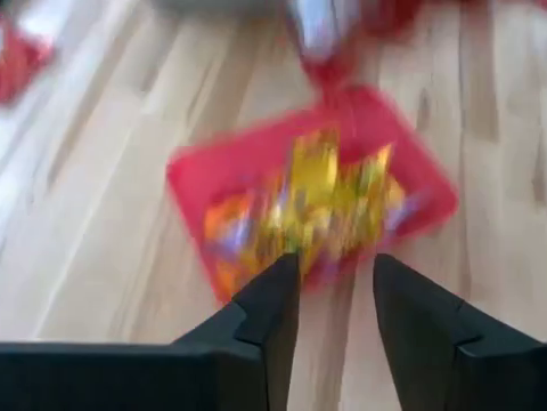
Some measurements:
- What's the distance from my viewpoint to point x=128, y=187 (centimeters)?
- It's about 33.2 centimeters away.
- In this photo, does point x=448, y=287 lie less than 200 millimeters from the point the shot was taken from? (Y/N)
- N.
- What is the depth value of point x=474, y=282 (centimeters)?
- I'd say 30.0 centimeters.
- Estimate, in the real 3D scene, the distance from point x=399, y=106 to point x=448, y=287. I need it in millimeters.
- About 190 millimeters, straight-line.
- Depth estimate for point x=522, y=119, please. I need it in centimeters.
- Estimated at 37.3 centimeters.
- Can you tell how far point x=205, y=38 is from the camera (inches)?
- 16.1 inches or so.
